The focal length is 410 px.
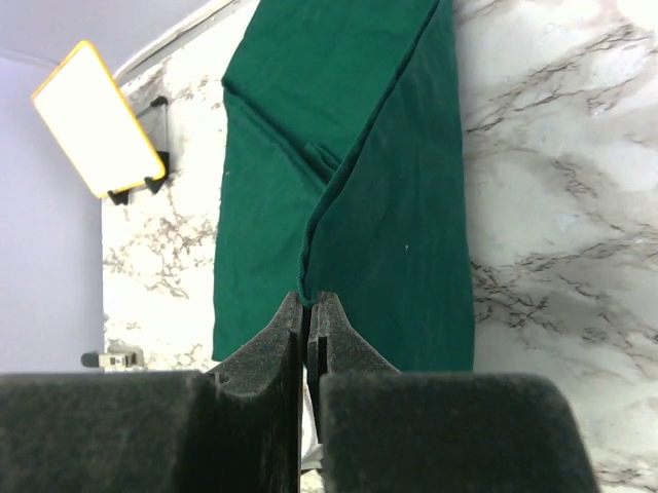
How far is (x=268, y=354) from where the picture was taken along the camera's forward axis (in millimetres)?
85

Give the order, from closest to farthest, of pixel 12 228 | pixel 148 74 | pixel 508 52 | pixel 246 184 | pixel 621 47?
pixel 621 47 → pixel 508 52 → pixel 246 184 → pixel 148 74 → pixel 12 228

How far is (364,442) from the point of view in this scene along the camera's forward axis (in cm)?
3.0

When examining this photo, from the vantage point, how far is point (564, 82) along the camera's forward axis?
295 mm

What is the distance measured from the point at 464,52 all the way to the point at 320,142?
0.17 meters

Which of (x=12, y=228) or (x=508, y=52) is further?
(x=12, y=228)

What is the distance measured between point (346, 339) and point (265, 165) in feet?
1.30

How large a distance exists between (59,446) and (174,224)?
0.69m

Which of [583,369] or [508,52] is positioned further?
[508,52]

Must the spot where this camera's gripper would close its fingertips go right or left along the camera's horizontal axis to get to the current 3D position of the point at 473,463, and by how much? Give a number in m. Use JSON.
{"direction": "right", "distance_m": 0.017}

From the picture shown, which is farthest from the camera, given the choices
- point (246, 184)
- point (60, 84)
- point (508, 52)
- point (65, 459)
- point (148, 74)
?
point (148, 74)

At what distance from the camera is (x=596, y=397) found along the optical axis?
0.939ft

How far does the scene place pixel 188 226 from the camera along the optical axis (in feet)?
2.11

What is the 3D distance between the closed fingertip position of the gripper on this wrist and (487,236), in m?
0.23

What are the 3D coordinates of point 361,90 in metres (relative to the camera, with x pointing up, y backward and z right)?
(0.162, -0.414, 0.031)

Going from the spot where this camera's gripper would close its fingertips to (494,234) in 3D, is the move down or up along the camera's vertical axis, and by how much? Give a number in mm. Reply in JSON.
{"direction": "up", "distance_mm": 30}

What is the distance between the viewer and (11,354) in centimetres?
78.7

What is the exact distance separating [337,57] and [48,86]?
54.9cm

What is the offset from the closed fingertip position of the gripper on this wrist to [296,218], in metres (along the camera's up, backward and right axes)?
(0.048, -0.254, -0.027)

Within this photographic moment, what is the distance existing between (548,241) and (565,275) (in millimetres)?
28

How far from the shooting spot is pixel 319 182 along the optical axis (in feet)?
1.29

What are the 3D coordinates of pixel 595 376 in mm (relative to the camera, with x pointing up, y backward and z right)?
(-92, -286, 190)

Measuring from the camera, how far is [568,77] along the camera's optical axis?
0.965 ft

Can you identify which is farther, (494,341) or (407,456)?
(494,341)

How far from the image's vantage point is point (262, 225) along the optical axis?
0.44m

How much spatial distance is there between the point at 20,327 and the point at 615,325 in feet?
3.19

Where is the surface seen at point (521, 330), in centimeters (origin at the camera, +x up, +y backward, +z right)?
(-6.5, -31.9, 15.1)
